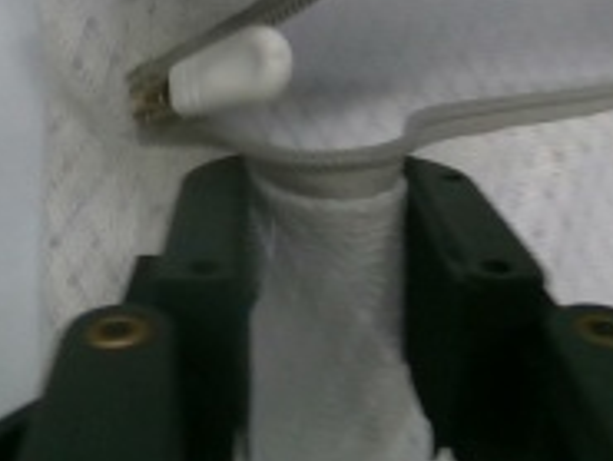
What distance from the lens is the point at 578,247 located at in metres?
0.143

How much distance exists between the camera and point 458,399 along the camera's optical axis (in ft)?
0.241

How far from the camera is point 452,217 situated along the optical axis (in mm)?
84

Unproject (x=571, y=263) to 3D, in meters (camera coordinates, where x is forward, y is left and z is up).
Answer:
(0.142, -0.050, -0.006)

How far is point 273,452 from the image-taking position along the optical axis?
0.357ft

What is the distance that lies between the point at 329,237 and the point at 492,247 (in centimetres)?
2.3

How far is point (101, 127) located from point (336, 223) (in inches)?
1.46

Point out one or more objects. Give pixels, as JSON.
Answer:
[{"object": "white mesh laundry bag", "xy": [581, 273]}]

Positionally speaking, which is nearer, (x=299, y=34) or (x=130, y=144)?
(x=130, y=144)

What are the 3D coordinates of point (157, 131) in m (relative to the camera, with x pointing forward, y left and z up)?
(0.100, 0.021, 0.014)

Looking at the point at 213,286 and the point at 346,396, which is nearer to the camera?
the point at 213,286

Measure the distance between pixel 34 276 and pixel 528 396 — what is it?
83mm

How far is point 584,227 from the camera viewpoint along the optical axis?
143 millimetres

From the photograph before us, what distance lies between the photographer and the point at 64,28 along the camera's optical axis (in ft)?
0.311

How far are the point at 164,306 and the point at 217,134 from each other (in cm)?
3.6

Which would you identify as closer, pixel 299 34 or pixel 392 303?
pixel 392 303

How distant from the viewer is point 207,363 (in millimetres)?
72

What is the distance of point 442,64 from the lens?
0.455ft
